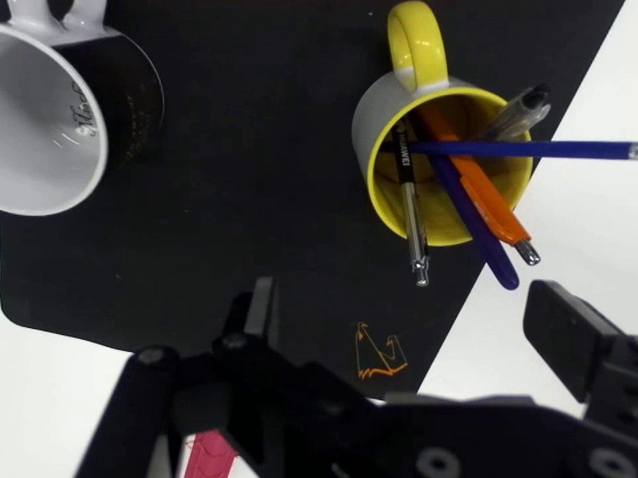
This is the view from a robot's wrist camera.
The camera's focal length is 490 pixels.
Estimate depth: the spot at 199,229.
37.6 centimetres
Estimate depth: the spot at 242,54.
31.4 centimetres
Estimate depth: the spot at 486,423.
9.5 centimetres
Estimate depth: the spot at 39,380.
45.4 centimetres
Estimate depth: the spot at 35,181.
27.1 centimetres
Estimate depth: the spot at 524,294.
41.5 centimetres
